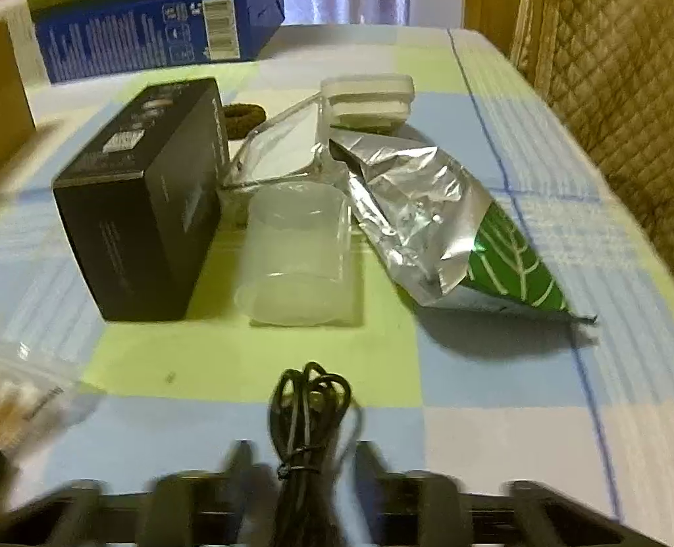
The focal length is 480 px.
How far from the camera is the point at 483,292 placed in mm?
192

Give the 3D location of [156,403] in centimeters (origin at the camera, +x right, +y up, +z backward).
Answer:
(-7.4, -5.3, -18.8)

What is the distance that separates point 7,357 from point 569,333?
27.9 centimetres

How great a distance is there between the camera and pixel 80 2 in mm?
470

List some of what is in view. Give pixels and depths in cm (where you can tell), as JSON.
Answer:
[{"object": "bundled black cable", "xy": [307, 453]}, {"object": "clear bag", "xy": [284, 144]}, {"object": "crumpled foil pouch", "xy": [442, 223], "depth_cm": 22.4}, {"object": "clear tub", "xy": [294, 263]}]

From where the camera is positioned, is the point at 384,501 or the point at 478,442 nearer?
the point at 384,501

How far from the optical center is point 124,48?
513 mm

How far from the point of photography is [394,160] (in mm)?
267

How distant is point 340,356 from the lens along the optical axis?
0.683 ft

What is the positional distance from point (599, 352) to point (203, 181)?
0.702 ft

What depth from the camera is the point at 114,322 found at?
0.736ft

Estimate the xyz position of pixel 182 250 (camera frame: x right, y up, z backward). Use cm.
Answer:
(-7.1, 1.2, -22.1)

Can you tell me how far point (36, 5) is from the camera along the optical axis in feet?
1.528

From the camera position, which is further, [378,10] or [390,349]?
[378,10]

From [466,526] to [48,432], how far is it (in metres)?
0.178

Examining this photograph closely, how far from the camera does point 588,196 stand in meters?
0.315

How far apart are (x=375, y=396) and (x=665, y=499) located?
13.1 centimetres
